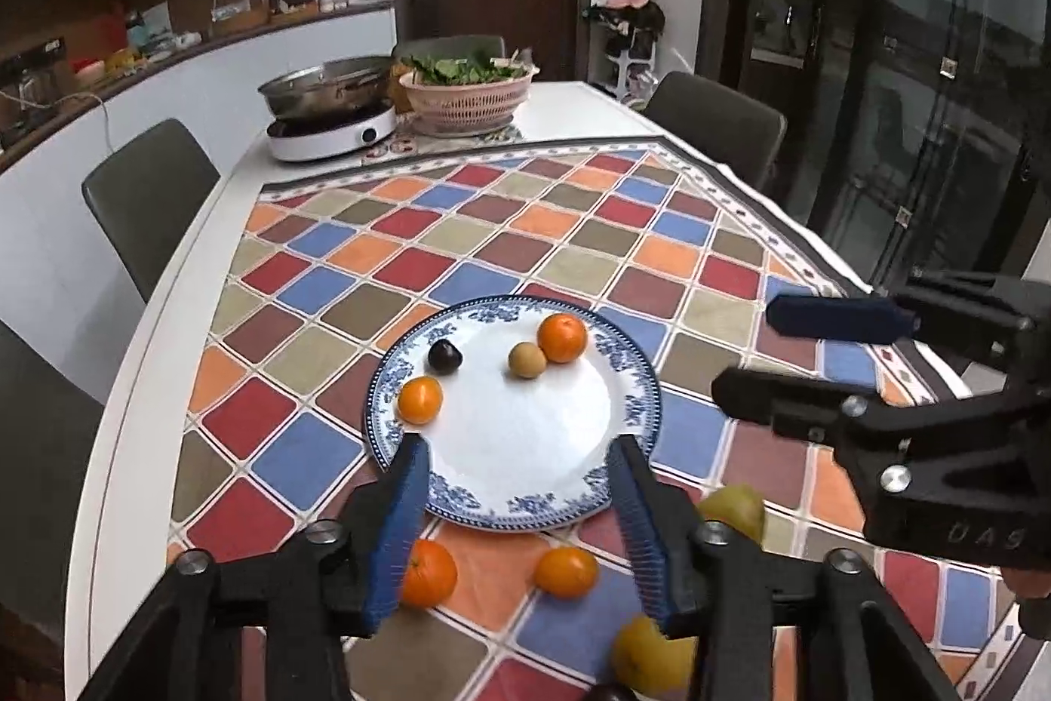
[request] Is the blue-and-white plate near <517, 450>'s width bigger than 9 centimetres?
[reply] yep
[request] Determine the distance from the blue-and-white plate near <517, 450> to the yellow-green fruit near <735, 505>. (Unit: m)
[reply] Approximately 0.149 metres.
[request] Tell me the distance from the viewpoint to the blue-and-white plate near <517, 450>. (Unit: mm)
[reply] 310 millimetres from the camera.
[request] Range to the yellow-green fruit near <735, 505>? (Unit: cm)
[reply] The camera is 23.0 centimetres from the yellow-green fruit near <735, 505>.
